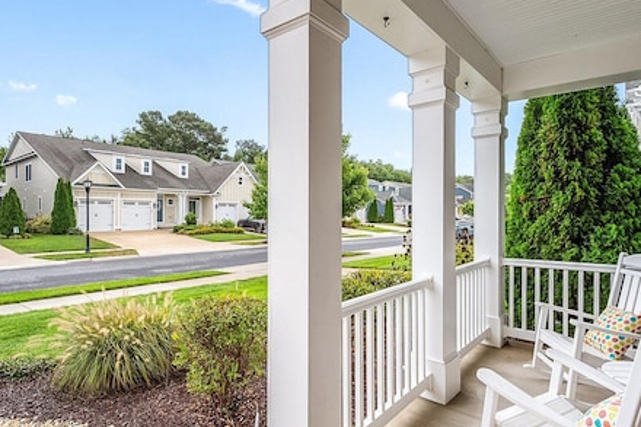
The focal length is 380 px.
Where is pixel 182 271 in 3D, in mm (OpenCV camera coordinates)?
(-1125, 471, 3102)

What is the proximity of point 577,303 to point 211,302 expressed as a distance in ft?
11.3

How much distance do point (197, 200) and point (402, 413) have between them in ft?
7.20

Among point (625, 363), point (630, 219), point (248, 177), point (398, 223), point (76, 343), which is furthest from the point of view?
point (398, 223)

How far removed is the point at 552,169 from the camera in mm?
3976

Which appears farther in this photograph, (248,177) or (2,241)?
(248,177)

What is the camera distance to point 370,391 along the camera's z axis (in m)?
2.08

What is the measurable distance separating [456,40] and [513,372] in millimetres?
2557

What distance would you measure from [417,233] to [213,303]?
1.43m

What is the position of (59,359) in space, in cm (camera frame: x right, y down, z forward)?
(-176, 98, 255)

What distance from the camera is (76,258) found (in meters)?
2.53

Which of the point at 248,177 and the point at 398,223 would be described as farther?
the point at 398,223

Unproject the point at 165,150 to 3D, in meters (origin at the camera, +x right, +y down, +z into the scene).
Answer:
(-1.25, -0.51, 3.06)

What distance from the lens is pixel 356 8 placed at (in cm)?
200

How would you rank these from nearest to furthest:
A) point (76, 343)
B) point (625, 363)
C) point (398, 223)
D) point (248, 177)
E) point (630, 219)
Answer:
point (625, 363) → point (76, 343) → point (248, 177) → point (630, 219) → point (398, 223)

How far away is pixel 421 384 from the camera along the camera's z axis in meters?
2.56

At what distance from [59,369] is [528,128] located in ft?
15.6

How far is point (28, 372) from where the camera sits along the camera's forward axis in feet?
8.62

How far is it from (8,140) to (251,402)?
2198 millimetres

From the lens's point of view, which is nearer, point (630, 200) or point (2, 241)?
point (2, 241)

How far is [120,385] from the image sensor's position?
2.56 m

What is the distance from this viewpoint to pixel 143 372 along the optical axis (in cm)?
262

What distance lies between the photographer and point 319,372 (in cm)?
153
